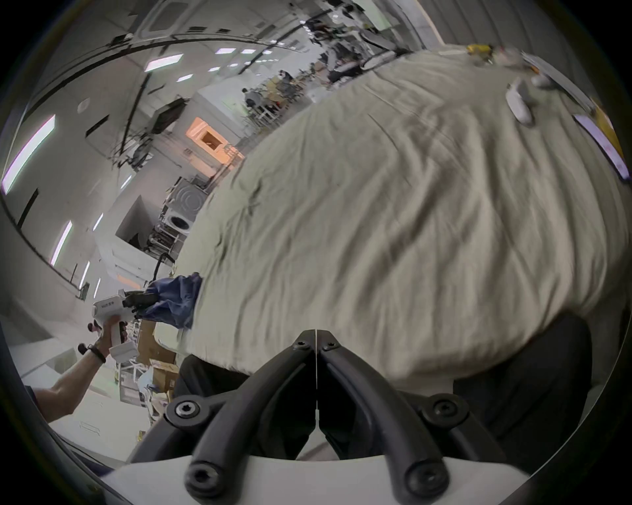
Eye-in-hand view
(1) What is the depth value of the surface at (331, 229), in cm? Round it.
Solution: 25
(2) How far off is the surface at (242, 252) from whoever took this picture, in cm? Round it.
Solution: 38
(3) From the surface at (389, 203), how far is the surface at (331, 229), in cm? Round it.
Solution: 8
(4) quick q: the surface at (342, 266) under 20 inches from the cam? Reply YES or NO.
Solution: YES
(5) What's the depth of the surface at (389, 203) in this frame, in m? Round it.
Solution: 0.21
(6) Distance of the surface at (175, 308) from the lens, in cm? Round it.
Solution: 42
